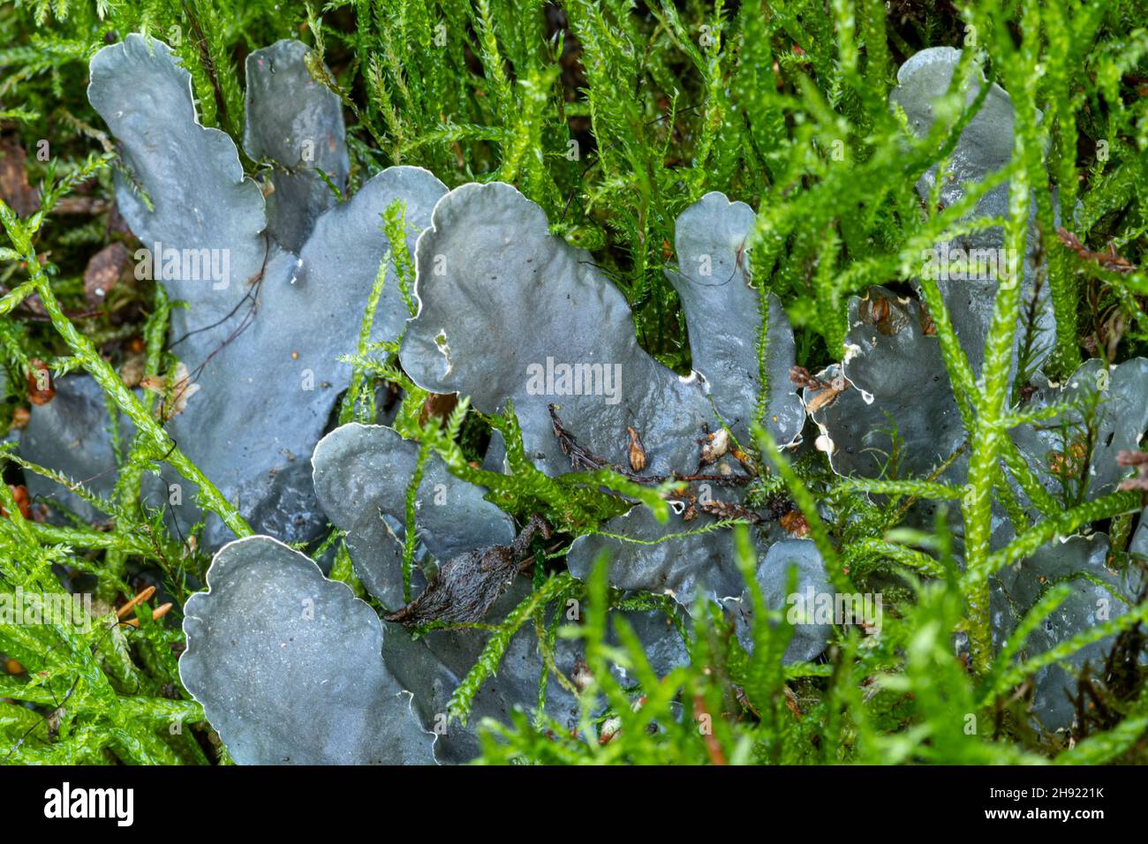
The brown leaf fragment near x=470, y=583 appears at a camera distance of 17 centimeters.
Physically, the brown leaf fragment near x=470, y=583 is about 2 centimeters in length.
